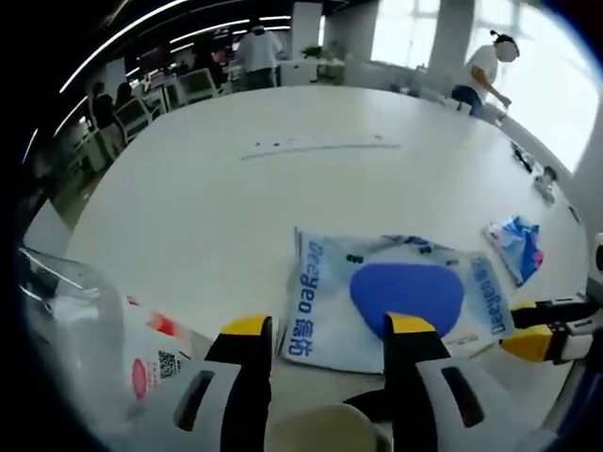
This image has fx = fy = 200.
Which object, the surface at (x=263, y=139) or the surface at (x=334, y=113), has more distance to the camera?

surface at (x=334, y=113)

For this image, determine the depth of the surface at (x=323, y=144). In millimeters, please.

319

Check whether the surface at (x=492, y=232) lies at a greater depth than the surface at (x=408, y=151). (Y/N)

N

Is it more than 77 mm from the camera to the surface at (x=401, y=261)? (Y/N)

Y

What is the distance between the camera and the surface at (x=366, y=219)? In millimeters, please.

216

